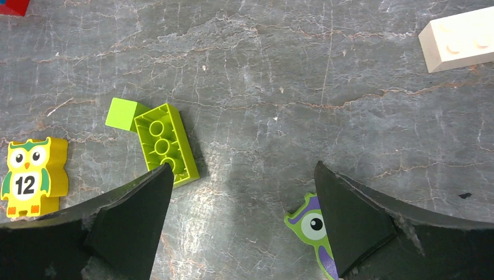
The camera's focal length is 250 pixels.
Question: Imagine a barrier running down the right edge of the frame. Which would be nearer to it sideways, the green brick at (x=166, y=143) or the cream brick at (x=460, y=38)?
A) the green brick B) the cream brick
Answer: B)

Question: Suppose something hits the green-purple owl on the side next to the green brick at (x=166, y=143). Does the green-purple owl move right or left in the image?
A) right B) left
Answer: A)

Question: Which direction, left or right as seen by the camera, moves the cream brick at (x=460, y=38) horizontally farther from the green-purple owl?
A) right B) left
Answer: A)

